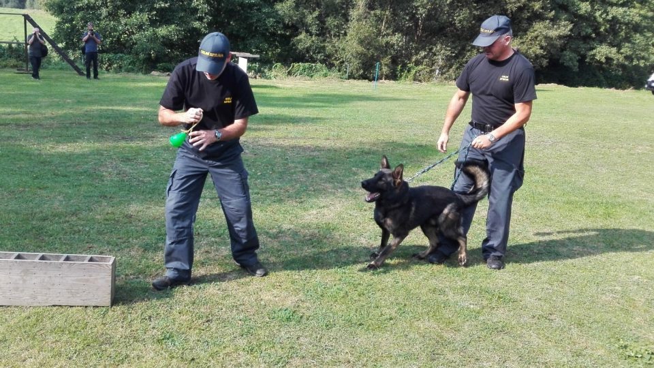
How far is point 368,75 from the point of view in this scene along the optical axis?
36.5 m

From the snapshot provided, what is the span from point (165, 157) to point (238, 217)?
5078 mm

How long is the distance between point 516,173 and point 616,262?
1608 mm

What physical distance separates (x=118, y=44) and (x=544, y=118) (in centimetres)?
2550

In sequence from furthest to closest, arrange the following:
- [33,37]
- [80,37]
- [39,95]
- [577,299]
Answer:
[80,37]
[33,37]
[39,95]
[577,299]

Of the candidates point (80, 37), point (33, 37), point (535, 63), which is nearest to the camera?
point (33, 37)

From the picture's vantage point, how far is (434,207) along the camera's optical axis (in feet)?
17.4

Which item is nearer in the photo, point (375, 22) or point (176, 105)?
point (176, 105)

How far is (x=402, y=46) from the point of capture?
1489 inches

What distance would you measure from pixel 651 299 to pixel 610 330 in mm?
968

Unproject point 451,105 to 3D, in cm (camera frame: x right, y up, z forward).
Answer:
(131, 82, 571)

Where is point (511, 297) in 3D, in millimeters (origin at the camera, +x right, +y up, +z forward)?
(1604, -987, 4723)

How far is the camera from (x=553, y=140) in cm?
1398

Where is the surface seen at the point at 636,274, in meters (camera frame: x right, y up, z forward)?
(3.10, -0.91, 5.43)

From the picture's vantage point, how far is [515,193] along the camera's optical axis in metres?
8.48

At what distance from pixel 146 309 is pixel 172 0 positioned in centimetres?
3274

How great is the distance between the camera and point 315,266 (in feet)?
17.0

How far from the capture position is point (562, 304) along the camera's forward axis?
463cm

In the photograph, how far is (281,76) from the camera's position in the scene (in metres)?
32.3

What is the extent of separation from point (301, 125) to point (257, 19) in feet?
85.3

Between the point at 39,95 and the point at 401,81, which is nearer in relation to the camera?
the point at 39,95

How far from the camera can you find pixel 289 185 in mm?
8031
